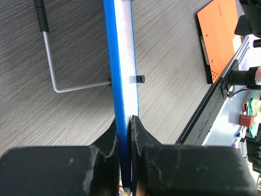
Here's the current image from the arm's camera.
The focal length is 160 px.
Quick one: depth of pixel (104,51), in mm? Reply in plain English. Answer: Its depth is about 276 millimeters.
What depth does the camera see pixel (251,92) at, in mm? Reply in plain English. Answer: 942 millimeters, roughly.
Work out how far pixel (224,91) is from the camera's viewpoint. (Unit: mm) Reply in plain English. Answer: 657 millimeters or so.
